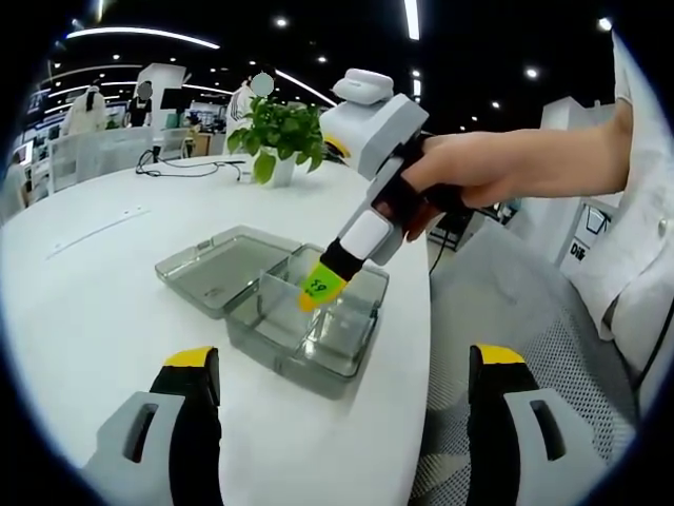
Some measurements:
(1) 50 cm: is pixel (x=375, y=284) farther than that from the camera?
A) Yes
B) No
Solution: B)
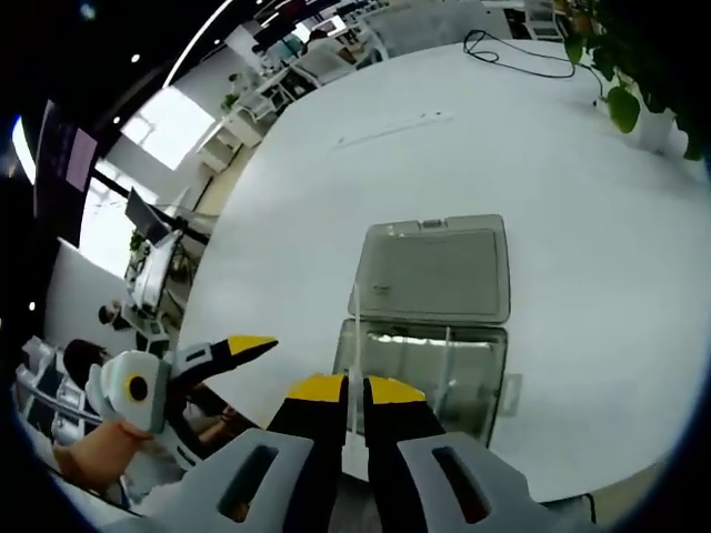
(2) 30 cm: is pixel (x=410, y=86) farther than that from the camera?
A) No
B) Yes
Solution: B)
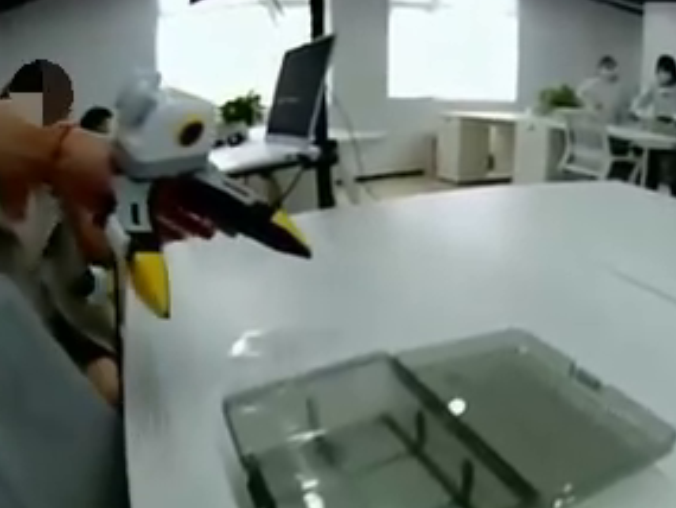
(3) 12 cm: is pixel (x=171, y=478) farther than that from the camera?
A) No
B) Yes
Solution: B)
